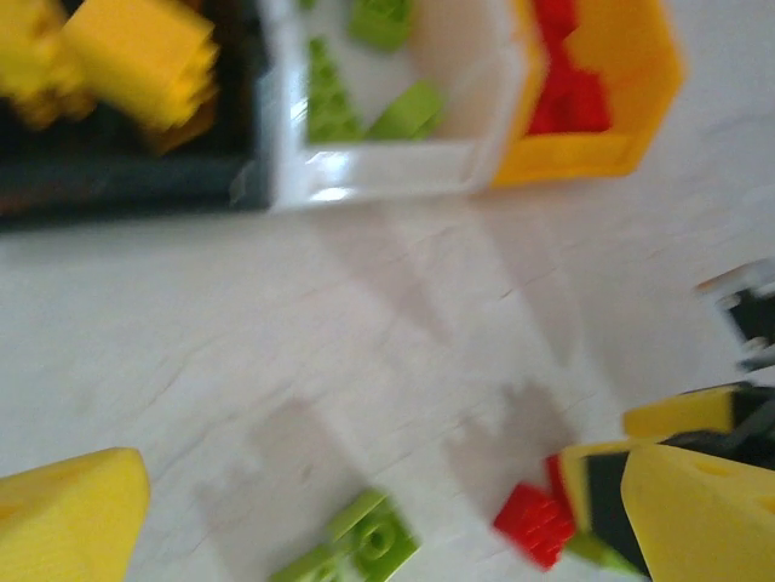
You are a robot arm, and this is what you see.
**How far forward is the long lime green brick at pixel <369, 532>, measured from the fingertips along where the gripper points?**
approximately 7.9 cm

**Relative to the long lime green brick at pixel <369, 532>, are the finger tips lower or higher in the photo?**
higher

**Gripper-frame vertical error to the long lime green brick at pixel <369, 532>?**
down: 12.2 cm

